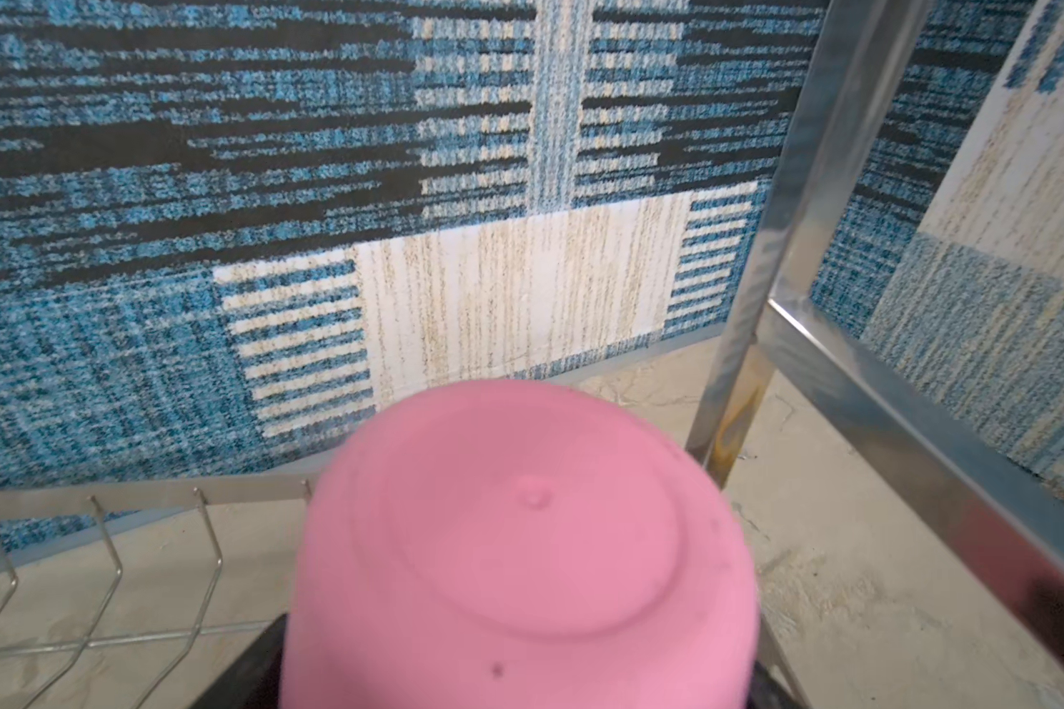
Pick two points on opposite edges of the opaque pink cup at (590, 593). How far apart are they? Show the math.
Real span ≈ 5.9 cm
Edge pixels: (294, 593), (757, 593)
Apparent span = 757 - 294 = 463 px
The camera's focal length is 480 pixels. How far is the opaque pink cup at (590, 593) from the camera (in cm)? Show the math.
Distance = focal length · real span / apparent span = 480 · 5.9 / 463 = 6.1 cm
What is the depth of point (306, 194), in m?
0.242
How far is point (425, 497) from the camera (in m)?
0.064
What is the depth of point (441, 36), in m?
0.235
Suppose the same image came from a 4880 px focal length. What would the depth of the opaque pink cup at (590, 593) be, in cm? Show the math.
Distance = focal length · real span / apparent span = 4880 · 5.9 / 463 = 62.2 cm
